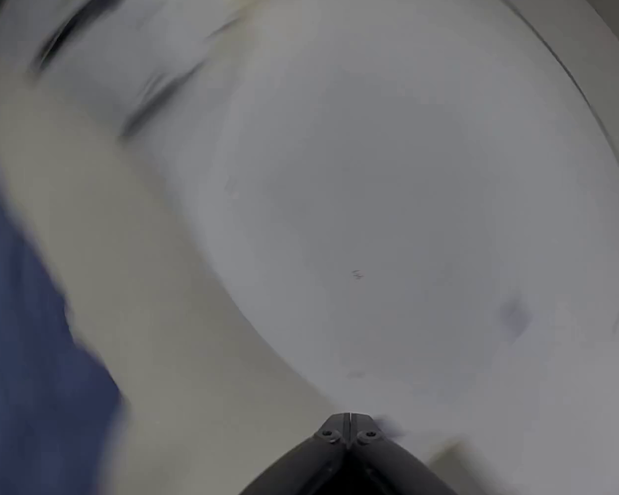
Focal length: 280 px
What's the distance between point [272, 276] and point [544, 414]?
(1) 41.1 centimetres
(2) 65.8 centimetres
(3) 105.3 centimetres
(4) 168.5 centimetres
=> (4)
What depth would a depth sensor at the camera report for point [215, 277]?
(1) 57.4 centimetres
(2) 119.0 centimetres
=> (2)
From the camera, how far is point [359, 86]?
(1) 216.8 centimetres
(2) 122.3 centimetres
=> (2)
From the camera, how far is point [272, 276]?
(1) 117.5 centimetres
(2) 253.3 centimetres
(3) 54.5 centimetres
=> (1)
